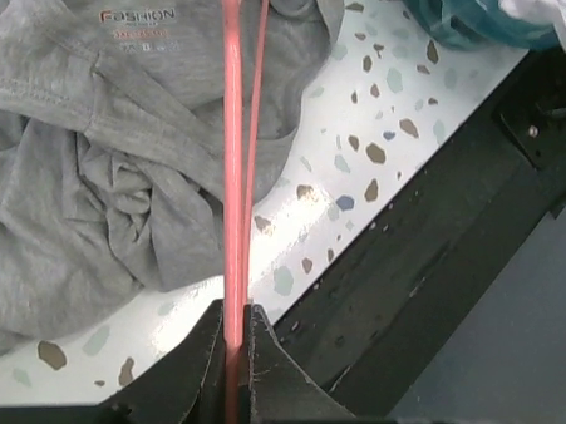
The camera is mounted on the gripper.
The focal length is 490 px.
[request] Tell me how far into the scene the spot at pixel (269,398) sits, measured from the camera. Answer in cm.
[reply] About 7.7 cm.
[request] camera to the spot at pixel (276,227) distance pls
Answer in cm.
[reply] About 35.6 cm.
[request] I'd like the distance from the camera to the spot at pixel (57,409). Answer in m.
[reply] About 0.033 m.
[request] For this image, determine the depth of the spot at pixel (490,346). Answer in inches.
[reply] About 16.2 in.
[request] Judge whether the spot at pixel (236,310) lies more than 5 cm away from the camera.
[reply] Yes.
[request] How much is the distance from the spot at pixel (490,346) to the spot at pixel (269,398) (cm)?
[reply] About 38.7 cm.
